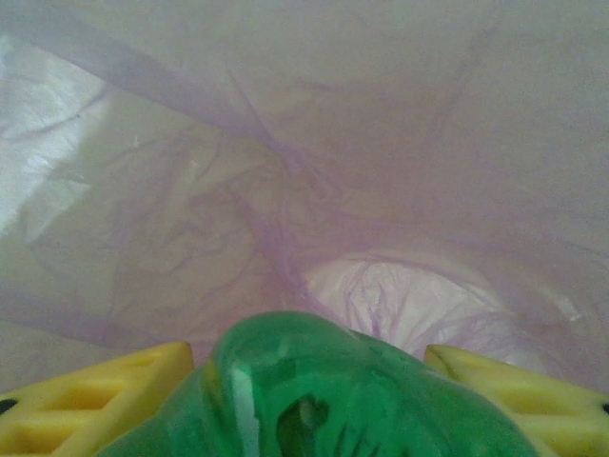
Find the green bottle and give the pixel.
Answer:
(314, 405)

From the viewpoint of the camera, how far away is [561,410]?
2.56 inches

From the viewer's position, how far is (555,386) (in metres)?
0.070

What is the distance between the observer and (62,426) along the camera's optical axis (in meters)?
0.059

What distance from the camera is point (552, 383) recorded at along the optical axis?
0.234 feet

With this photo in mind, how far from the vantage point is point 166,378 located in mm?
79

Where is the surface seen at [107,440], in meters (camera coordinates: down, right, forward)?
(0.033, -0.030, 0.057)

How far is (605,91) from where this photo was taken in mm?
138

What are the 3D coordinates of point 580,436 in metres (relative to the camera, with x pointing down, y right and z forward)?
(0.033, 0.044, 0.058)

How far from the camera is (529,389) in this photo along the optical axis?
70 mm

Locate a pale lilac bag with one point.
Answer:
(285, 143)

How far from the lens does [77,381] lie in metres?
0.072
